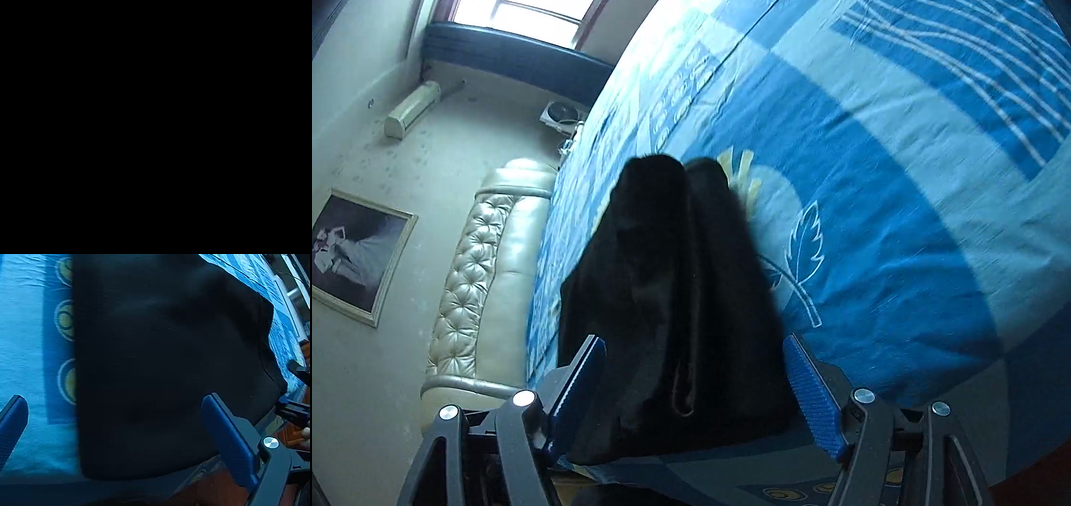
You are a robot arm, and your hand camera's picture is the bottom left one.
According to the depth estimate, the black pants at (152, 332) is nineteen centimetres from the camera.
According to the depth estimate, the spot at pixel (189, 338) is twenty-two centimetres from the camera.
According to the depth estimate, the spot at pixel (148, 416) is seventeen centimetres from the camera.
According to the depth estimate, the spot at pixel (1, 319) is thirteen centimetres from the camera.
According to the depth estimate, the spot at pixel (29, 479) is twelve centimetres from the camera.
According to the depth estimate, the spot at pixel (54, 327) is fifteen centimetres from the camera.
